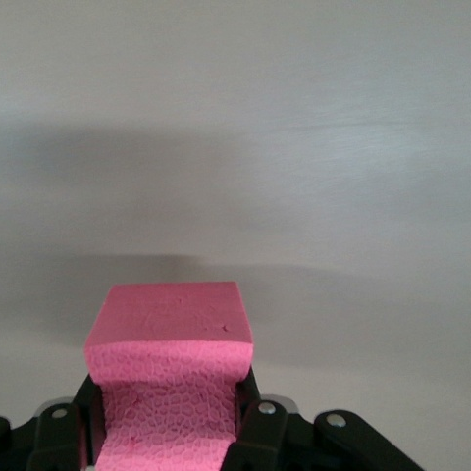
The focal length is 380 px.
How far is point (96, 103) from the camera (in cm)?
22.2
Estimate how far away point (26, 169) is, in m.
0.232
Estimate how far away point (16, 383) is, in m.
0.265
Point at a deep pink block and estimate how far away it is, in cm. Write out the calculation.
Pixel: (168, 350)
Endpoints: (91, 376), (244, 376)
Apparent size = 244 - 91 = 153 px
Physical size: about 5.4 cm
Distance from the camera = focal length * physical size / apparent size = 380 * 5.4 / 153 = 13.4 cm
